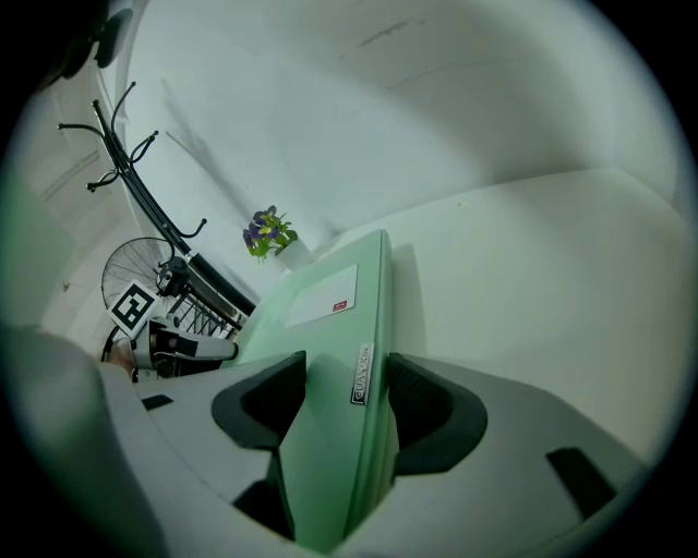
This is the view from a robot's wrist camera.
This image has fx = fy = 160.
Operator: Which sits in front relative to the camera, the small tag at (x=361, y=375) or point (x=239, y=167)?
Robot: small tag at (x=361, y=375)
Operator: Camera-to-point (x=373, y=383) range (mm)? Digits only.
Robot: 80
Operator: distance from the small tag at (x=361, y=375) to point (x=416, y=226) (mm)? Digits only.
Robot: 238
